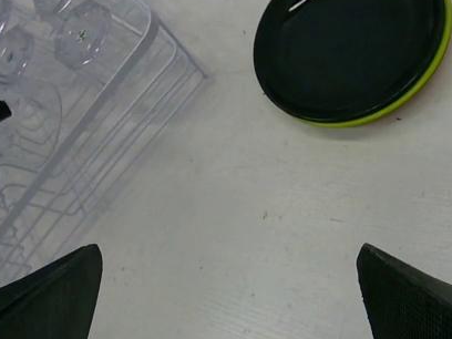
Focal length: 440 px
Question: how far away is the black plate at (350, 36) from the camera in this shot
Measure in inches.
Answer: 13.4 inches

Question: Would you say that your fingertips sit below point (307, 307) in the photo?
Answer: no

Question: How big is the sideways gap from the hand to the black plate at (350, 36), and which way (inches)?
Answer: right 3.8 inches

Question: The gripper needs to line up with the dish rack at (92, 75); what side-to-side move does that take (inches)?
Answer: left 4.8 inches

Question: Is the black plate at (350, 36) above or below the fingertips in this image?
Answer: above

